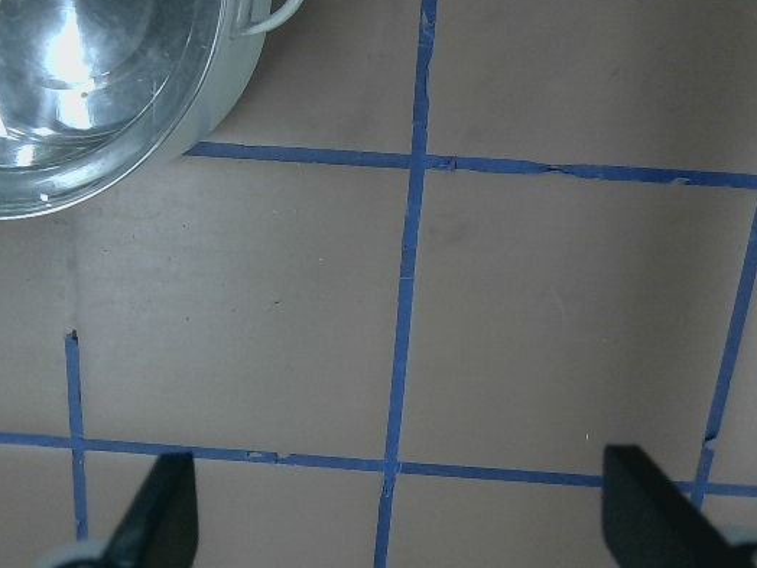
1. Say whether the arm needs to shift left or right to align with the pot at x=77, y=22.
left
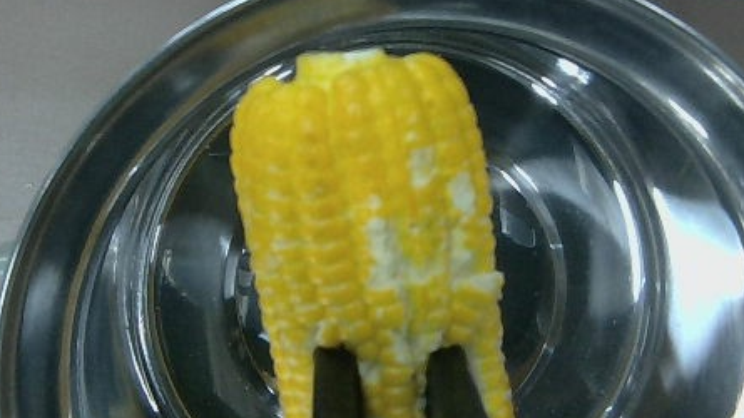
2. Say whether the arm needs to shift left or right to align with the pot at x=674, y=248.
right
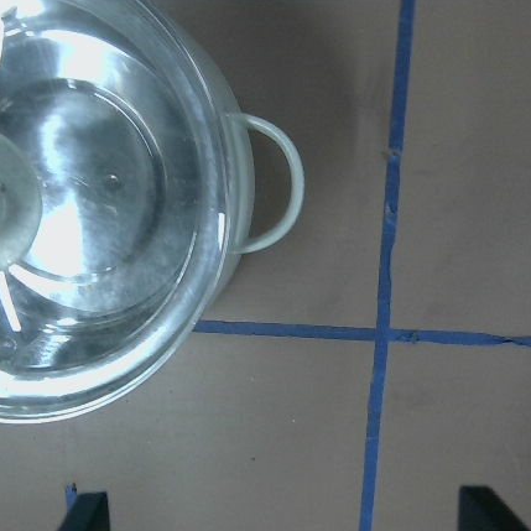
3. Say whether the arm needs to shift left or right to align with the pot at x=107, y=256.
left
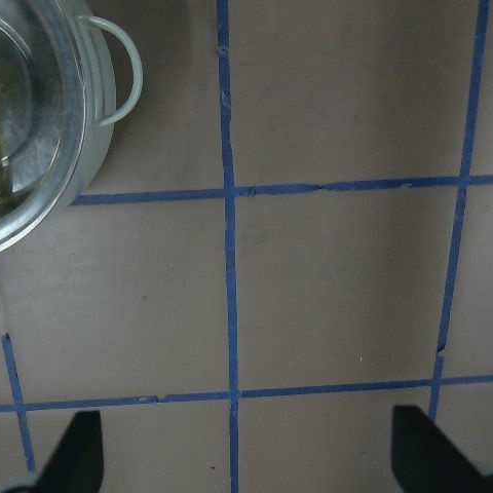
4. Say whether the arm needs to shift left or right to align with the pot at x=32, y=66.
left
